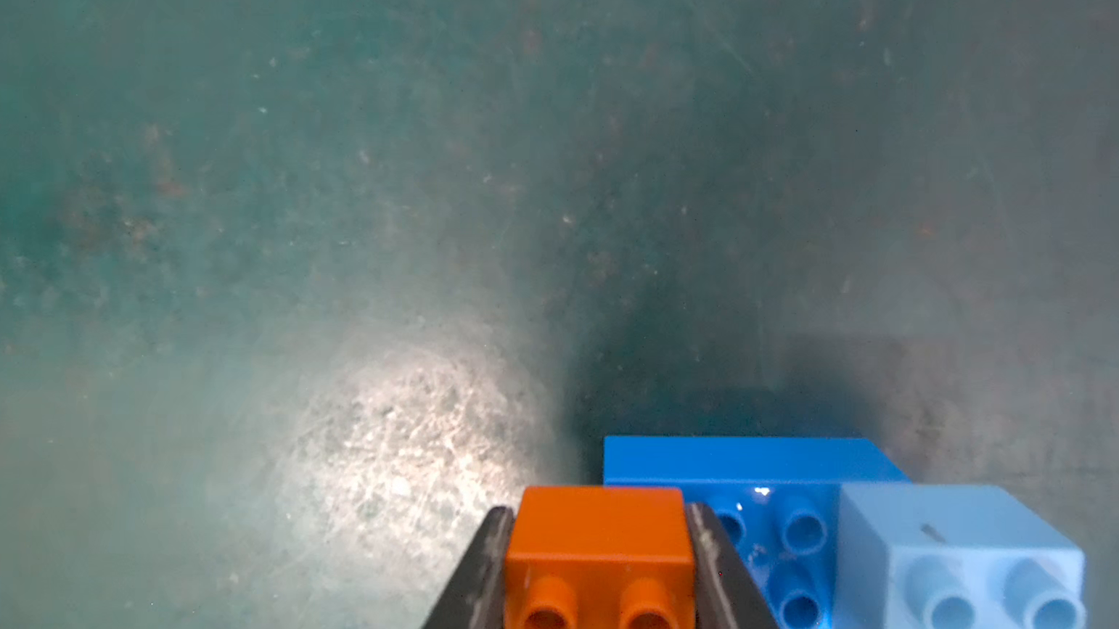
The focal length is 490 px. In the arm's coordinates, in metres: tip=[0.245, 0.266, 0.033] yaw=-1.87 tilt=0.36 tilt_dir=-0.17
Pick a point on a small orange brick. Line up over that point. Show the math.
Small orange brick: pixel (599, 557)
Spot straight below the gripper: (583, 542)
Error right in the image ≈ 0.004 m
Error up in the image ≈ 0.012 m (measured in the arm's xy plane; from this camera angle, the point appears below the landing spot)
Image right, in the arm's axes = (cos(yaw), sin(yaw)) = (cos(-1.87), sin(-1.87)) = (-0.295, -0.956)
Image up, in the arm's axes = (-sin(yaw), cos(yaw)) = (0.956, -0.295)
Move = error right × image right + error up × image up = 0.004 × (-0.295, -0.956) + 0.012 × (0.956, -0.295) = (0.010, -0.007) m
Goal = tip + move = (0.245, 0.266) + (0.010, -0.007) = (0.255, 0.259) m
Distance to move = √(0.010² + (-0.007)²) = 0.012 m
Lined up before moving (within 0.02 m)? 0.012 < 0.02, so yes
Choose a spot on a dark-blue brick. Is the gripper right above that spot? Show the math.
Dark-blue brick: pixel (747, 464)
Spot straight below the gripper: (583, 542)
Error right in the image ≈ 0.035 m
Error up in the image ≈ 0.010 m
Image right, in the arm's axes = (cos(yaw), sin(yaw)) = (cos(-1.87), sin(-1.87)) = (-0.295, -0.956)
Image up, in the arm's axes = (-sin(yaw), cos(yaw)) = (0.956, -0.295)
Move = error right × image right + error up × image up = 0.035 × (-0.295, -0.956) + 0.010 × (0.956, -0.295) = (-0.001, -0.036) m
Goal = tip + move = (0.245, 0.266) + (-0.001, -0.036) = (0.244, 0.230) m
Distance to move = √((-0.001)² + (-0.036)²) = 0.036 m
Lined up (within 0.02 m)? 0.036 ≥ 0.02, so no
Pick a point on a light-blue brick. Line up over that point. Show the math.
Light-blue brick: pixel (957, 557)
Spot straight below the gripper: (583, 542)
Error right in the image ≈ 0.062 m
Error up in the image ≈ 0.007 m (measured in the arm's xy plane; from this camera angle, the point appears below the landing spot)
Image right, in the arm's axes = (cos(yaw), sin(yaw)) = (cos(-1.87), sin(-1.87)) = (-0.295, -0.956)
Image up, in the arm's axes = (-sin(yaw), cos(yaw)) = (0.956, -0.295)
Move = error right × image right + error up × image up = 0.062 × (-0.295, -0.956) + 0.007 × (0.956, -0.295) = (-0.012, -0.061) m
Goal = tip + move = (0.245, 0.266) + (-0.012, -0.061) = (0.233, 0.205) m
Distance to move = √((-0.012)² + (-0.061)²) = 0.062 m
Lined up before moving (within 0.02 m)? 0.062 ≥ 0.02, so no
